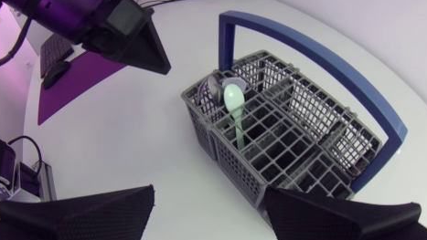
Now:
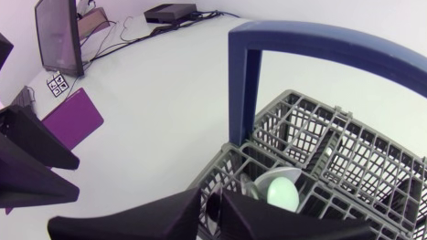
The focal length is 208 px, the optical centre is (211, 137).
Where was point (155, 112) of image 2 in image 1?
[179, 57]
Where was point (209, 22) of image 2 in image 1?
out of view
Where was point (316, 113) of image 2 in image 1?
[275, 65]
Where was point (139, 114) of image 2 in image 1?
hidden
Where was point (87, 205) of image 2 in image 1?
[116, 114]
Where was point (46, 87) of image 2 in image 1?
hidden
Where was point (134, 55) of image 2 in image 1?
[168, 12]
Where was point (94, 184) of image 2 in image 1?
[124, 101]
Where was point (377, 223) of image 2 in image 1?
[290, 124]
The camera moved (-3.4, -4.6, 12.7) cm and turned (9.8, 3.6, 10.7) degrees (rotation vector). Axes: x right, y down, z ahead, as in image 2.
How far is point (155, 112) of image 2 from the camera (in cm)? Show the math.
In image 1: (179, 57)
Lens distortion: too large to triangulate
Estimated depth ≈ 38.2 cm
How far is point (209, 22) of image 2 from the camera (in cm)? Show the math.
In image 1: out of view, so can't triangulate
Estimated depth ≈ 67.2 cm
